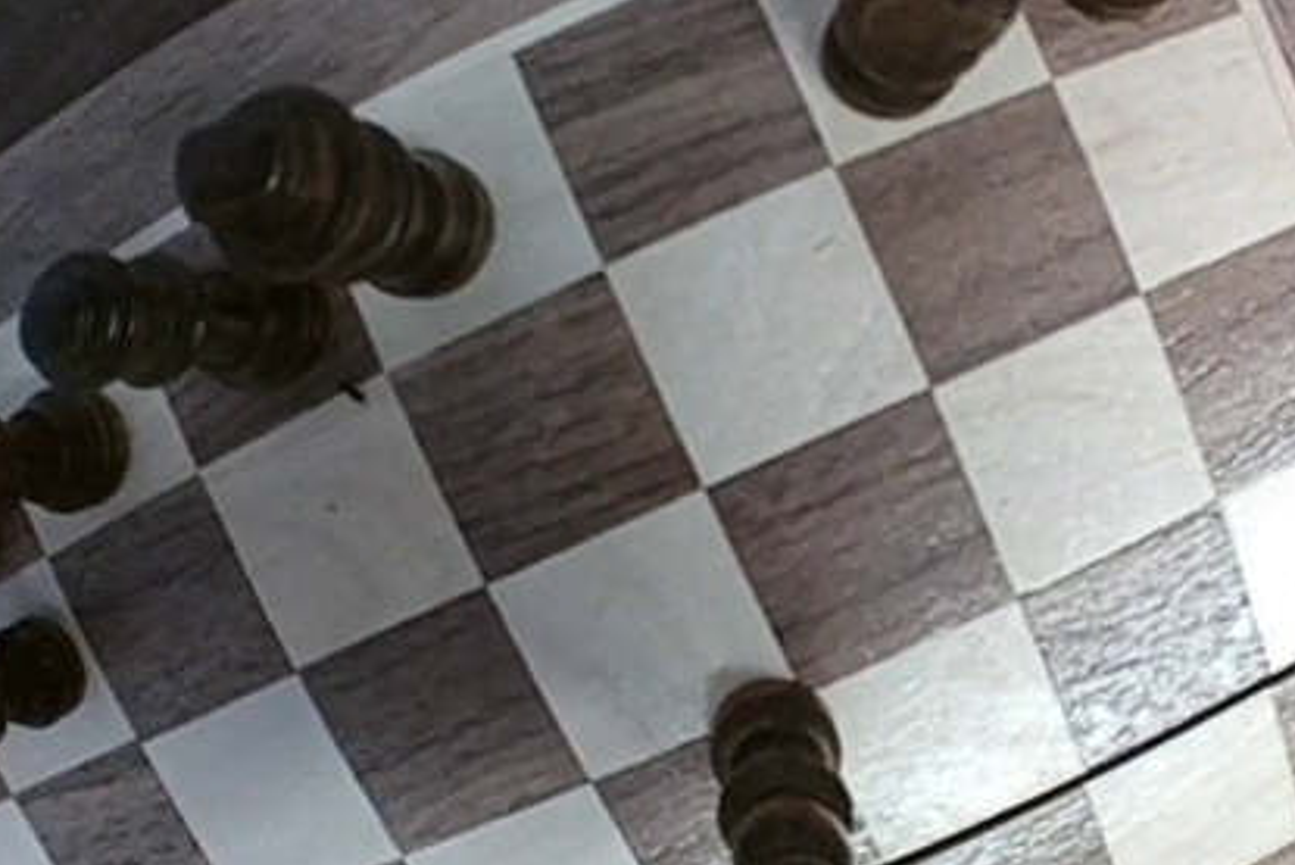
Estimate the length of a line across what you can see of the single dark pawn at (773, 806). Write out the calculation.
True size ≈ 1.4 cm
Edges: (717, 812), (848, 799)
Apparent size = √((848 − 717)² + (812 − 799)²) = 132 px
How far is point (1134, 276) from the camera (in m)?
0.129
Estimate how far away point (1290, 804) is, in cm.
14.1
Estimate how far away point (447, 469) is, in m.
0.127
